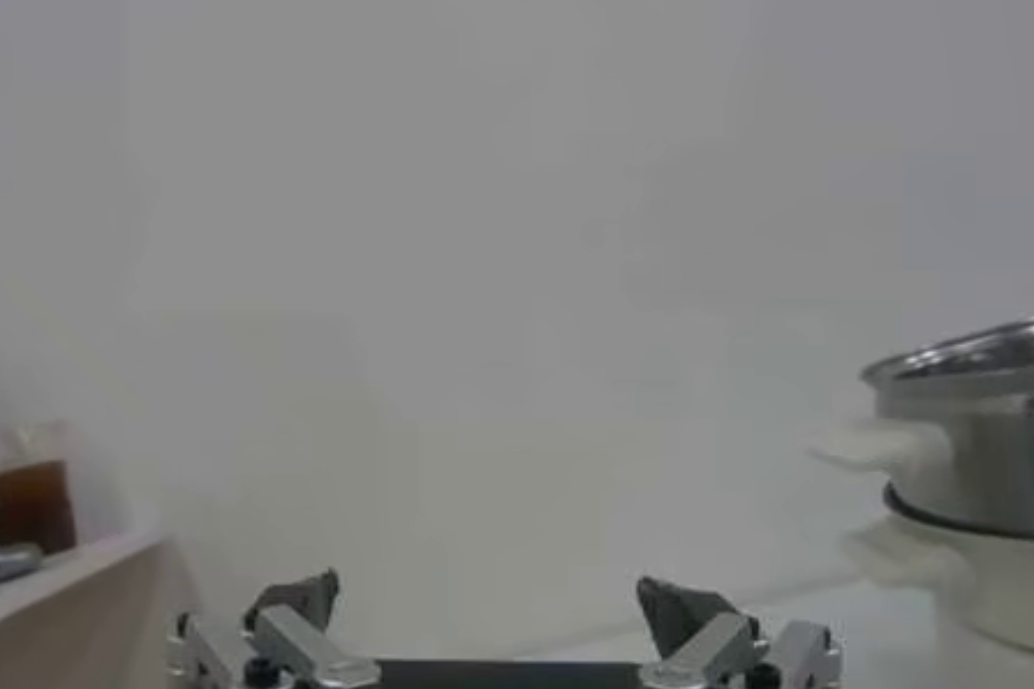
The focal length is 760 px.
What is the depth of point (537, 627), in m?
0.760
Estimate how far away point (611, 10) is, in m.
0.712
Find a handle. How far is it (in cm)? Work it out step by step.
Position in the image: (903, 560)
Edge pixels: (850, 535), (956, 586)
Size in the image = √((956 - 850)² + (586 - 535)²) = 118 px
True size ≈ 6.4 cm
Depth = focal length × true size / size in the image = 760 × 6.4 / 118 = 41.2 cm
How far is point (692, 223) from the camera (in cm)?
72.0
